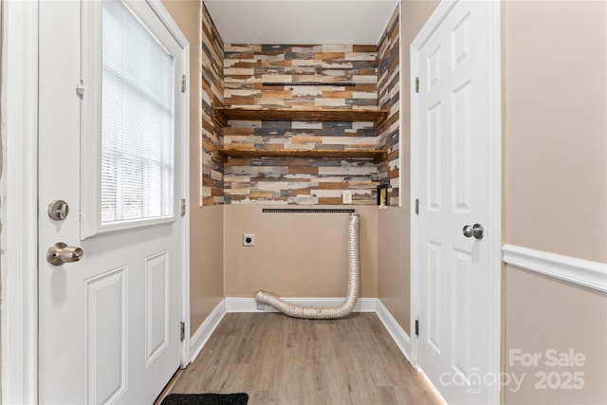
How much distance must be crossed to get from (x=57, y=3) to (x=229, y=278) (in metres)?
2.32

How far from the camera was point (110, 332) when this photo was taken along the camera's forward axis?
1.18 m

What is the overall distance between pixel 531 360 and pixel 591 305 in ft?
1.07

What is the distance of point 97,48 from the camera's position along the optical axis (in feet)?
3.52

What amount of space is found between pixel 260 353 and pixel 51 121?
1.78 m

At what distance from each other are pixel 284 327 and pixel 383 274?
0.96m

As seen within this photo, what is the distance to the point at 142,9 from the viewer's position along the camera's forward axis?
1.38 m

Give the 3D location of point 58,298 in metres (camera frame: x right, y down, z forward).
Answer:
(-0.76, 0.30, 0.92)

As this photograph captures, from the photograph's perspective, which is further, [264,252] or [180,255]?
[264,252]

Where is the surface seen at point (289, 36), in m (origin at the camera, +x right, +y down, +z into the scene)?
(-0.12, -1.50, 2.69)

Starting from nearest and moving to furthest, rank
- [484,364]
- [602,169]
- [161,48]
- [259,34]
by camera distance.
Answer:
[602,169]
[484,364]
[161,48]
[259,34]

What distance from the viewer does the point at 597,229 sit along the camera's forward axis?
2.51ft

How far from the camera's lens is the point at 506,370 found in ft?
3.59

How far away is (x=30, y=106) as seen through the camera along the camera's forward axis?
32.7 inches

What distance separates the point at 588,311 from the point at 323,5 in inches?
94.5

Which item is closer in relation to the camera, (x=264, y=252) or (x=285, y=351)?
(x=285, y=351)

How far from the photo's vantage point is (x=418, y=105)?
1.87 m

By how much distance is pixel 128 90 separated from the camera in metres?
1.31

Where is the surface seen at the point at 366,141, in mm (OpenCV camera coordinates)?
(601, -579, 2840)

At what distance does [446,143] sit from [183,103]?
5.14 ft

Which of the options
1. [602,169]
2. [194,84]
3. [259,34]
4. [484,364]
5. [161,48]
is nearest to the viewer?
[602,169]

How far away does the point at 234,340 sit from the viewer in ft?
7.37

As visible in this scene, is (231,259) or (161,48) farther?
(231,259)
